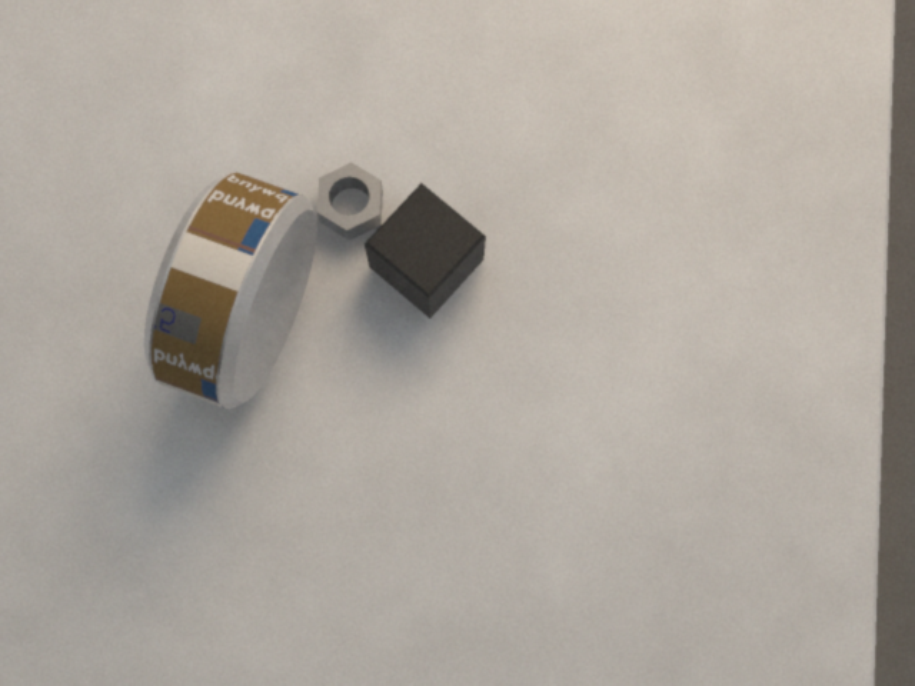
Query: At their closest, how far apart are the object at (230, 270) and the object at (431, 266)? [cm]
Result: 2.0 cm
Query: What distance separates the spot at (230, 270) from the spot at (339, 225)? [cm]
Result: 8.8 cm
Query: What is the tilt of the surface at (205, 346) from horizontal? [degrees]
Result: 42 degrees
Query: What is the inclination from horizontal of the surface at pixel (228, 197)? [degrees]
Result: 34 degrees
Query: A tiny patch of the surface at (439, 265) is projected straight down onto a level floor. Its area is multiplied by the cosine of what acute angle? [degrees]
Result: 0 degrees
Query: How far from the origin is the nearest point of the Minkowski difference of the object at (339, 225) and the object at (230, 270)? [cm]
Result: 1.3 cm
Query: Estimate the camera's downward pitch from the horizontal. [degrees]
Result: 77 degrees
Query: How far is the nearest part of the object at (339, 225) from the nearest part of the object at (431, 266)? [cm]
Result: 0.9 cm
